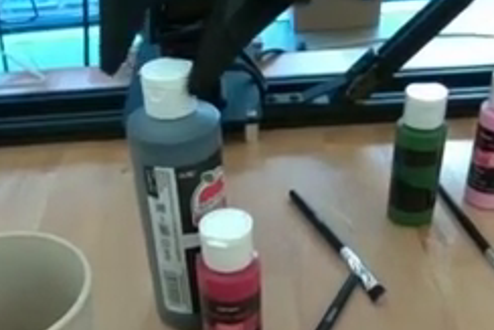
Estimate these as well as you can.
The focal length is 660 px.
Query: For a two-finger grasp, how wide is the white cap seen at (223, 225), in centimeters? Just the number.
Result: 2.5
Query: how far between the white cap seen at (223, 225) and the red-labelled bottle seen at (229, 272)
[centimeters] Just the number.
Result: 2.4
